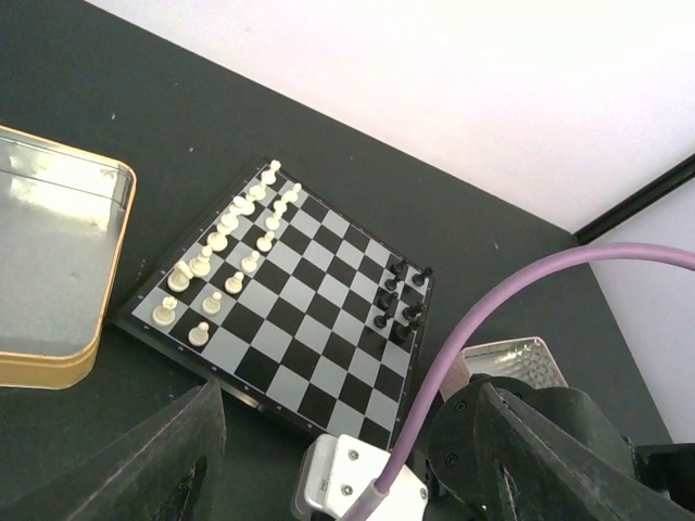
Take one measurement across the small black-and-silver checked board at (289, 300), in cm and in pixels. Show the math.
True span ≈ 27.1 cm
Edge pixels: (184, 238), (411, 373)
Span in pixels = √((411 - 184)² + (373 - 238)²) = 264 px
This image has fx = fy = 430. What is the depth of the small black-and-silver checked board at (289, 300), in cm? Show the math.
Distance = focal length · true span / span in pixels = 430 · 27.1 / 264 = 44.1 cm
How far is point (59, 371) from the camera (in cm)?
27.9
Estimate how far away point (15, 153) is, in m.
0.34
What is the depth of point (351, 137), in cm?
68.9
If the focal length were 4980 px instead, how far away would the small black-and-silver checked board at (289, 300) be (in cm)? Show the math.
Distance = focal length · true span / span in pixels = 4980 · 27.1 / 264 = 511.2 cm
